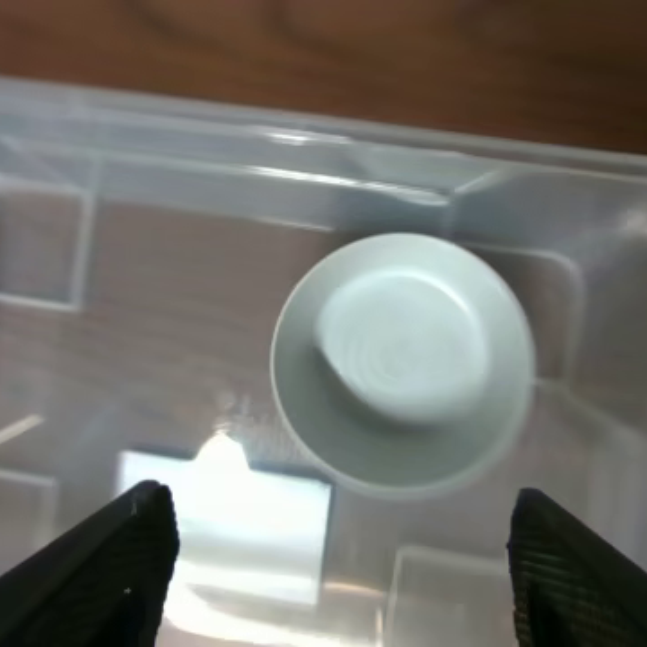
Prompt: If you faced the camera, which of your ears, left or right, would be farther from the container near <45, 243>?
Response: left

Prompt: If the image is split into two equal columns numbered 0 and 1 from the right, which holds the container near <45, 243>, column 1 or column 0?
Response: column 1

